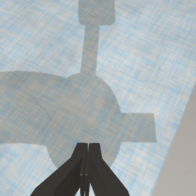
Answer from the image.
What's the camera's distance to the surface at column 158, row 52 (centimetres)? roughly 20.8 centimetres
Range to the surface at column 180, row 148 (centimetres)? roughly 79.2 centimetres
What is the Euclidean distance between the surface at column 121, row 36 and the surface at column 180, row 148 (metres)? roughly 0.710 metres
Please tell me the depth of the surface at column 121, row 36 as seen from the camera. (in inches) roughly 8.5 inches
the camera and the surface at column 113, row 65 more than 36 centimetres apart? nope
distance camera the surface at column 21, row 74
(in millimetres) roughly 197 millimetres
